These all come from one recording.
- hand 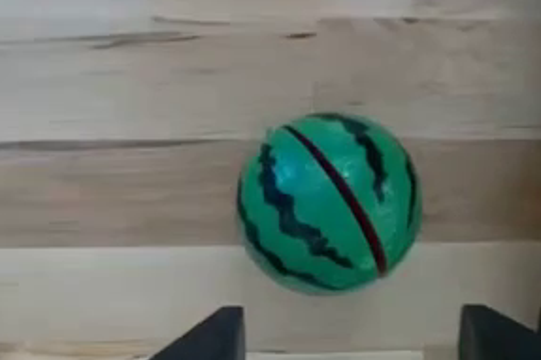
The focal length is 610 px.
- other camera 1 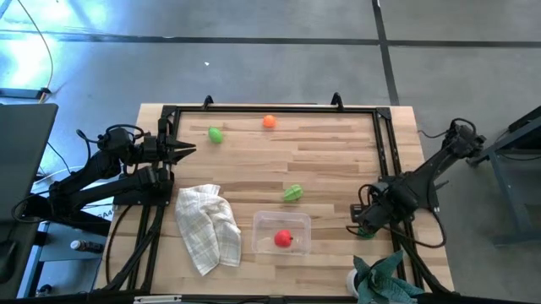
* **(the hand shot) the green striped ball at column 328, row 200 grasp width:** 5.7 centimeters
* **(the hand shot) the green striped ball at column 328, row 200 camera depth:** 17.9 centimeters
